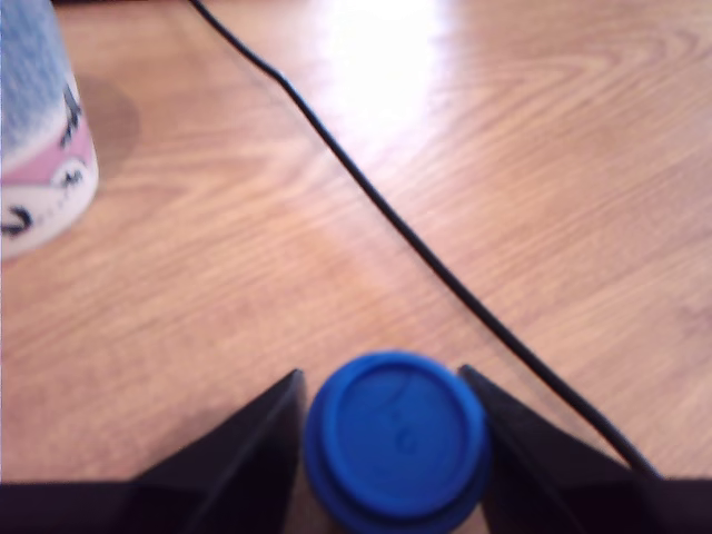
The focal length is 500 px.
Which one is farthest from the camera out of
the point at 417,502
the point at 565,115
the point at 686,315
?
the point at 565,115

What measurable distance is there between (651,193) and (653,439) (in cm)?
11.1

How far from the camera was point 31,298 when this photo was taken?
15.2cm

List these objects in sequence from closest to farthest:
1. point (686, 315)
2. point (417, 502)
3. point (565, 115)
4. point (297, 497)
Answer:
point (417, 502)
point (297, 497)
point (686, 315)
point (565, 115)

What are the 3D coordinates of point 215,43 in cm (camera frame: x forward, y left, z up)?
(25.4, 7.3, 11.1)

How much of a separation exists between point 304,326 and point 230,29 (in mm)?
187

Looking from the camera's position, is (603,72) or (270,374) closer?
(270,374)

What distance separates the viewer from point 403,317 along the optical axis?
0.159 meters

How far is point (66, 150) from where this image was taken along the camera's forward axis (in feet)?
0.508

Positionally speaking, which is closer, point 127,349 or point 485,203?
point 127,349

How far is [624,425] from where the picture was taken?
14.2 cm

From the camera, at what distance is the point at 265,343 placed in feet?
0.490

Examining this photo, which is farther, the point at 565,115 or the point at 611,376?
the point at 565,115

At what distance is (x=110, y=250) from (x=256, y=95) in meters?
0.103

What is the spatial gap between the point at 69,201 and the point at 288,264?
0.074 metres

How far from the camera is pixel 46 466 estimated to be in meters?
0.123

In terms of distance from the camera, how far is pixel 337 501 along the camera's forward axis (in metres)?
0.088

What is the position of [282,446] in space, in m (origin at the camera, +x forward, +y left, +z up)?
(0.109, 0.017, -0.039)

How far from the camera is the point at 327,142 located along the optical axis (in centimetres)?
20.7

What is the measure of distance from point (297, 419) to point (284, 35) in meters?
0.217

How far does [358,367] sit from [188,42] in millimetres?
219

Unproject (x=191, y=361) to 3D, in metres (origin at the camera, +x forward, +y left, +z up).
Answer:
(0.144, 0.048, -0.027)

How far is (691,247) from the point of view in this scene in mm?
190
